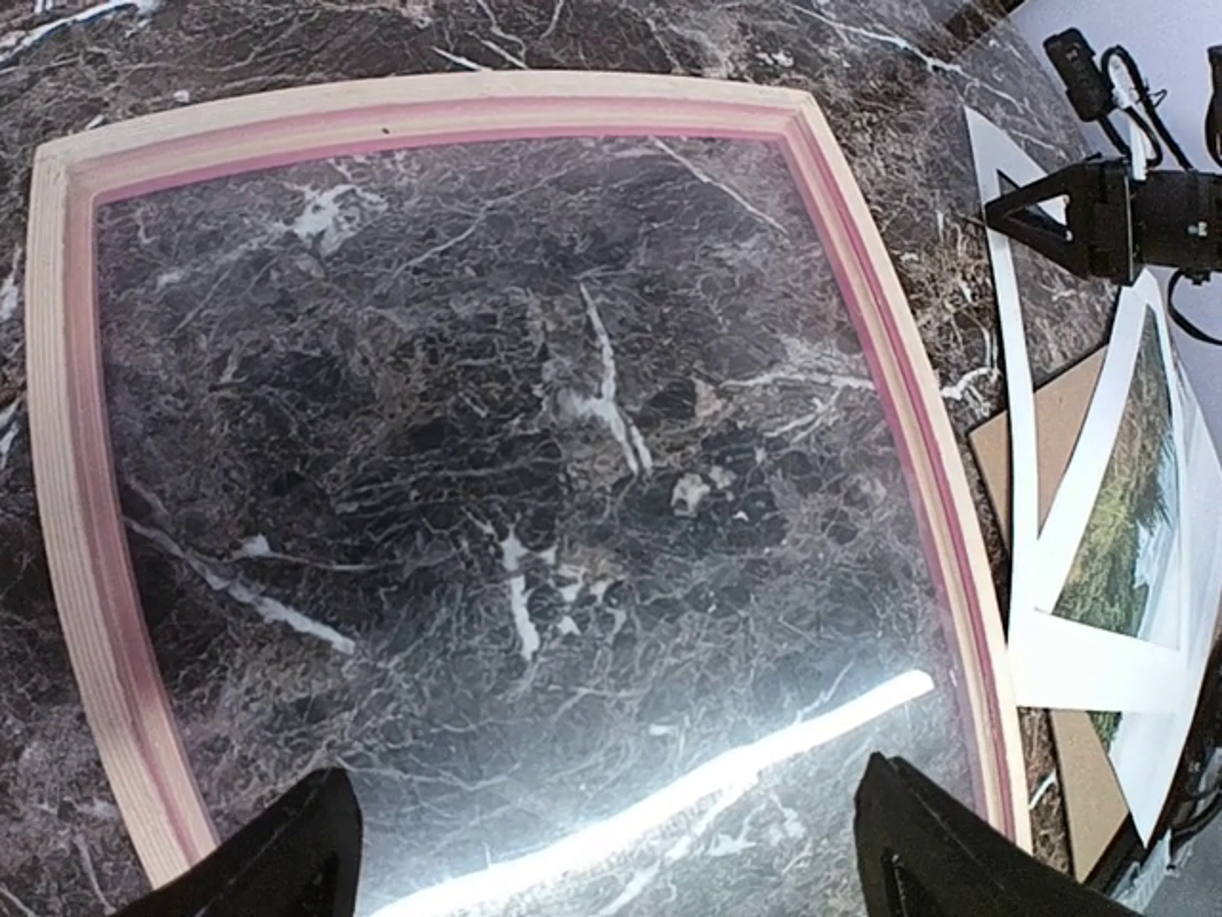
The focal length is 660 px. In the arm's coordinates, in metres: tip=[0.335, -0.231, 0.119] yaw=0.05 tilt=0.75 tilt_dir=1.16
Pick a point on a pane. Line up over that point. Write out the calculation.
Pane: at (520, 511)
Where the gripper would land: (475, 717)
Error right in the picture ≈ 0.014 m
Error up in the picture ≈ 0.064 m
Picture right, in the arm's axes = (cos(yaw), sin(yaw)) = (cos(0.05), sin(0.05)) = (0.999, 0.050)
Picture up, in the arm's axes = (-sin(yaw), cos(yaw)) = (-0.050, 0.999)
Move = error right × picture right + error up × picture up = 0.014 × (0.999, 0.050) + 0.064 × (-0.050, 0.999) = (0.011, 0.065) m
Goal = tip + move = (0.335, -0.231) + (0.011, 0.065) = (0.346, -0.166) m
Distance to move = √(0.011² + 0.065²) = 0.066 m
Already lined up (within 0.02 m)? 0.066 ≥ 0.02, so no
